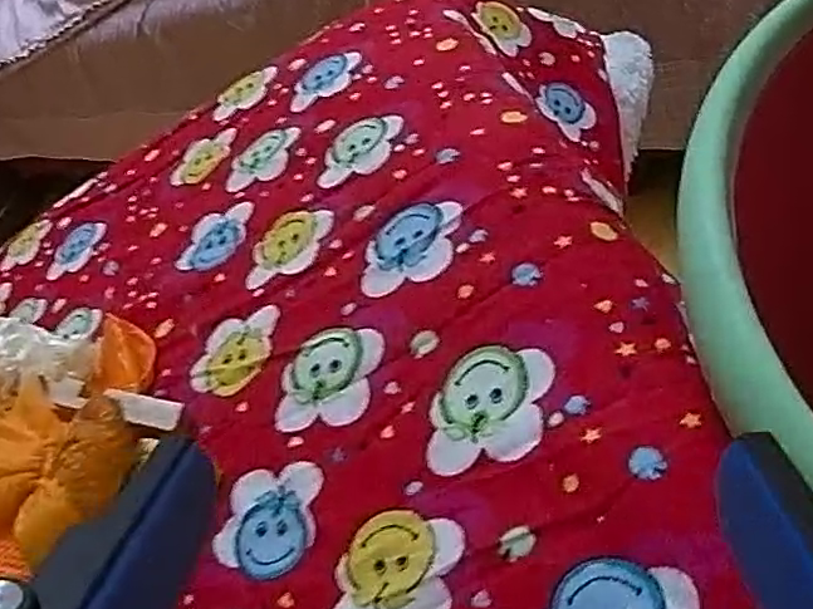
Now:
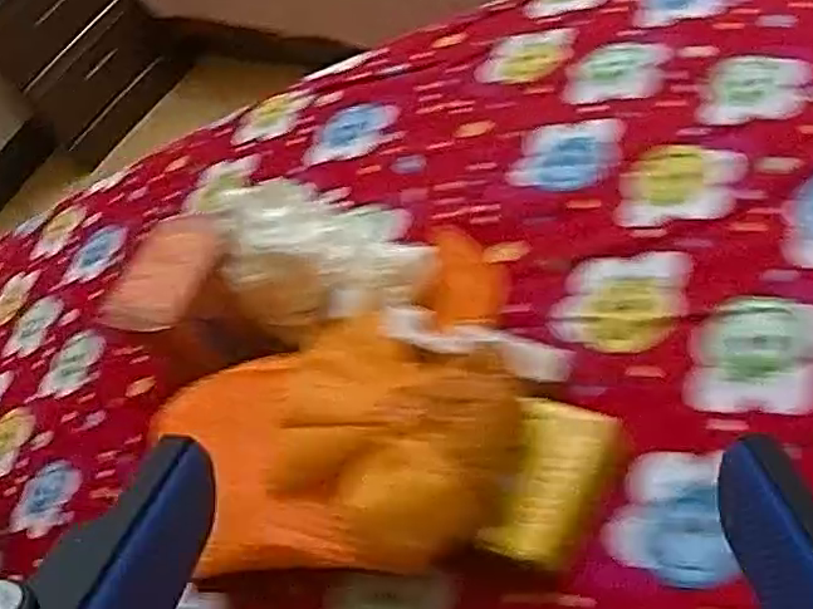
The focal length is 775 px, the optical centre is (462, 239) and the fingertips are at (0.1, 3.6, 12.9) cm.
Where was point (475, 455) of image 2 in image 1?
[80, 481]
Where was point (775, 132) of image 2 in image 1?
[368, 184]
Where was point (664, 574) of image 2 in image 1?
[246, 570]
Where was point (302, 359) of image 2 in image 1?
out of view
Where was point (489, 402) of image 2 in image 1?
[94, 439]
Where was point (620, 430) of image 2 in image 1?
[219, 456]
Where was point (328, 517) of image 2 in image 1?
[11, 549]
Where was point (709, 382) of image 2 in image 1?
[293, 407]
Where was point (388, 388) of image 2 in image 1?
[41, 442]
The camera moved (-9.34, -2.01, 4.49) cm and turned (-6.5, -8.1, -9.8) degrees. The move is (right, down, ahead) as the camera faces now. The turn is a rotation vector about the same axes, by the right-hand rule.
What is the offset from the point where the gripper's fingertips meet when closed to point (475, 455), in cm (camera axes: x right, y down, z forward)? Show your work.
Same point in image 1: (80, 481)
Lens distortion: too large to triangulate
Estimated depth ≈ 17.4 cm
Right of the camera ≈ 0.3 cm
Down from the camera ≈ 5.0 cm
From the fingertips = (right, down, depth) - fingertips = (0.3, 5.0, 17.4) - (0.1, 3.6, 12.9) = (0.2, 1.4, 4.5) cm
Would the fingertips close on that exact spot? no
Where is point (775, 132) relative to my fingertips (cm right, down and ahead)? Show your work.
Same point in image 1: (368, 184)
Lens distortion: too large to triangulate
Estimated depth ≈ 24.6 cm
Right of the camera ≈ 10.6 cm
Down from the camera ≈ -3.6 cm
From the fingertips = (right, down, depth) - fingertips = (10.6, -3.6, 24.6) - (0.1, 3.6, 12.9) = (10.5, -7.2, 11.7) cm
Would the fingertips close on that exact spot? no
